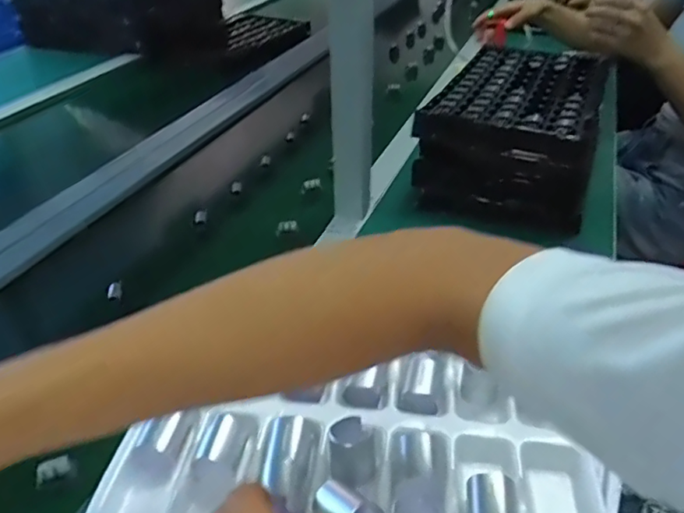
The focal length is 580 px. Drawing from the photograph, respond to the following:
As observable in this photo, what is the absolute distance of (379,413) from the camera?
0.415m

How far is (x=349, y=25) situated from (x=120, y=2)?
0.936m

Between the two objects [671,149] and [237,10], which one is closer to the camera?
[671,149]

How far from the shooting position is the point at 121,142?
155.3cm

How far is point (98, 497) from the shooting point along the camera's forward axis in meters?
0.369

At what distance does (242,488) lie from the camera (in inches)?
12.23

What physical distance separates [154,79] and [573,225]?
1.097 metres

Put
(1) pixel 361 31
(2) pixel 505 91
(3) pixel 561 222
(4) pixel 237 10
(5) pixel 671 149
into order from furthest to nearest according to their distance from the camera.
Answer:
(4) pixel 237 10 > (5) pixel 671 149 > (2) pixel 505 91 > (3) pixel 561 222 > (1) pixel 361 31

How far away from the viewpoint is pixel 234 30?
1574 mm

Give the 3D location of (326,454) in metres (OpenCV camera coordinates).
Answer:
(-0.010, 0.134, 0.393)

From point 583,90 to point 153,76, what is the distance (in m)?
1.011

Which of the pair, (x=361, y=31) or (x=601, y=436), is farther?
(x=361, y=31)

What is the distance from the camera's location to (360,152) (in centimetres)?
69.4

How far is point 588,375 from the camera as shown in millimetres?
239

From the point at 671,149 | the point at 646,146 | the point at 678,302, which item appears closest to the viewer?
the point at 678,302

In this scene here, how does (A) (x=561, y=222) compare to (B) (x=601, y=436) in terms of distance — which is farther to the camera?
(A) (x=561, y=222)

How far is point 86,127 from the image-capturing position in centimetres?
156.8

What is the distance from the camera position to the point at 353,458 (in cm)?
38.1

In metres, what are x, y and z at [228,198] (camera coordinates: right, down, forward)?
(-0.153, -0.078, 0.785)

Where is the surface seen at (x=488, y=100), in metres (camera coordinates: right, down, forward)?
(0.200, -0.211, 0.793)

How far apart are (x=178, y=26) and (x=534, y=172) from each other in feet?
3.430

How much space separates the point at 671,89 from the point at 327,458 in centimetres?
91.6

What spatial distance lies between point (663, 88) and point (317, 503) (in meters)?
0.945
